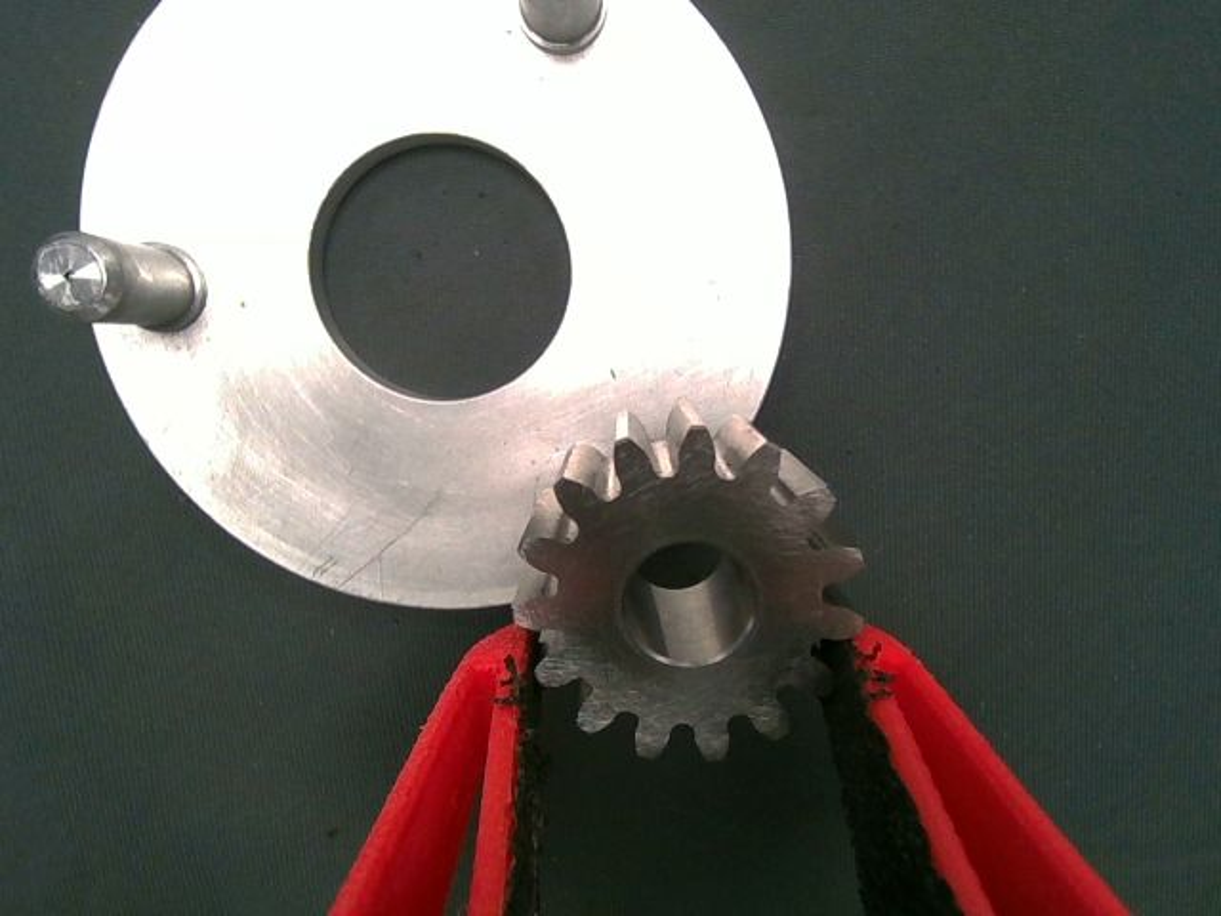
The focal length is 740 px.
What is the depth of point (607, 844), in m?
0.168
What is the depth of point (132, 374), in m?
0.143
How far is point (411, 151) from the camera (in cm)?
14.3
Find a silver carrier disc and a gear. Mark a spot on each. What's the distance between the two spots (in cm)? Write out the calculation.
Silver carrier disc: pixel (388, 495), depth ≈ 14.9 cm
Gear: pixel (697, 624), depth ≈ 9.3 cm
Offset in the image plane ≈ 5.8 cm
Depth offset = 14.9 − 9.3 = 5.6 cm
Straight-line distance = √(offset in the image plane² + depth offset²) = √(5.8² + 5.6²) = 8.1 cm
